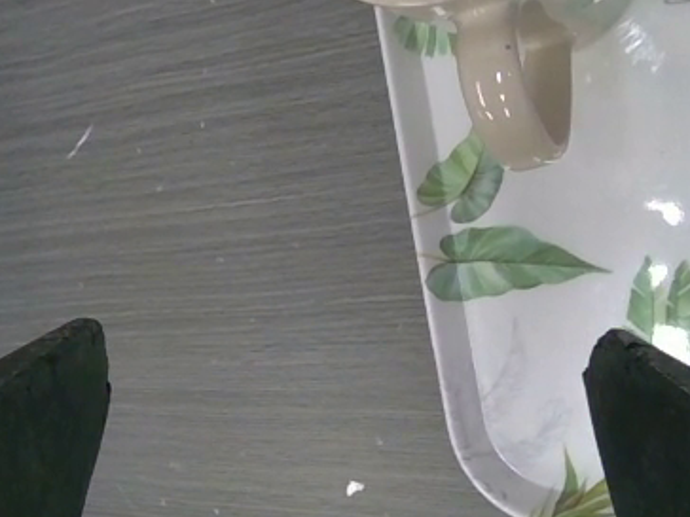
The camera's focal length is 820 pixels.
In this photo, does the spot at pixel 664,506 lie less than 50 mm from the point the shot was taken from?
no
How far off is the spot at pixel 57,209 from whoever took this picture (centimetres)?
Roughly 46.7 cm.
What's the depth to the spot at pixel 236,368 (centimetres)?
Maybe 41.9 cm.
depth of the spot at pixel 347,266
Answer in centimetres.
Maybe 38.8 cm.
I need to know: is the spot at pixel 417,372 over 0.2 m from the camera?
yes
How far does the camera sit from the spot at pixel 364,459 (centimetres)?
The depth is 38.9 cm.
